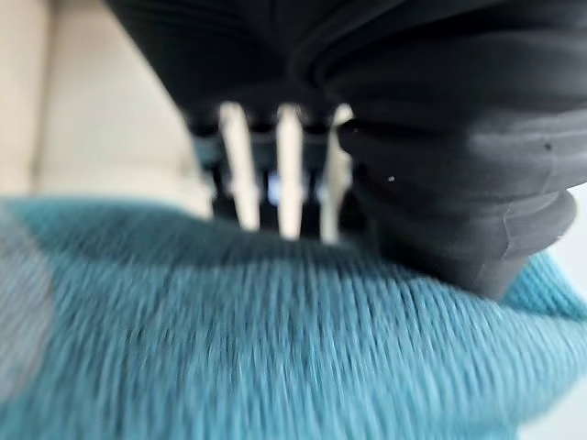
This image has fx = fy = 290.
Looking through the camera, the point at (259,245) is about 83 mm away.
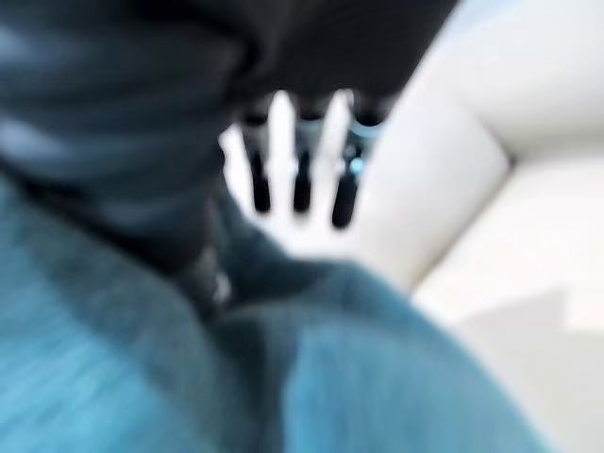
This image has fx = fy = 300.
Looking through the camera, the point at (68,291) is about 65 mm away.
